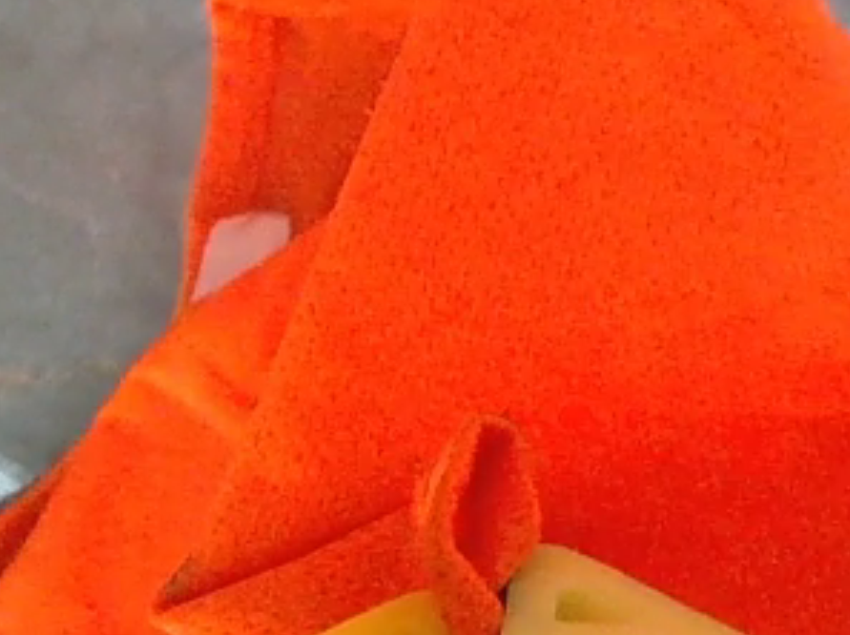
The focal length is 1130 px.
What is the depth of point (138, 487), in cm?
21.4
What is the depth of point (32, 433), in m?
0.224
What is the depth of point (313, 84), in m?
0.218
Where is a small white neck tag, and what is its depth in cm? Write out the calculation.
Pixel: (244, 253)
Opposite edges: (197, 269), (278, 216)
Span in the image = √((278 − 197)² + (269 − 216)²) = 97 px
Actual span ≈ 1.8 cm
Depth = focal length × actual span ÷ span in the image = 1130 × 1.8 ÷ 97 = 21.0 cm
